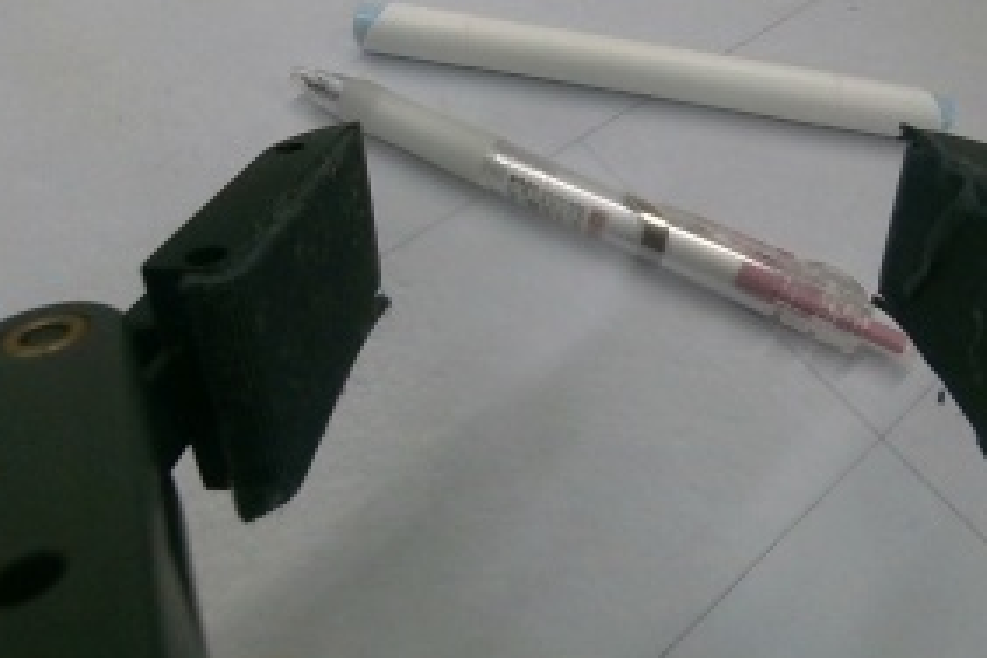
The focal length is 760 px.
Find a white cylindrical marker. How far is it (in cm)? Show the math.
Pixel: (768, 89)
Edge pixels: (354, 21), (948, 119)
Size in the image = sqrt((948 - 354)^2 + (119 - 21)^2) = 602 px
Actual size: about 14.6 cm
Depth = focal length * actual size / size in the image = 760 * 14.6 / 602 = 18.4 cm
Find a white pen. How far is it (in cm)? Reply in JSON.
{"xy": [778, 285], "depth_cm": 15.5}
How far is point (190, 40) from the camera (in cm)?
19.0
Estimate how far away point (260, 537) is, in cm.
13.0
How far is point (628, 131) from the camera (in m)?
0.184
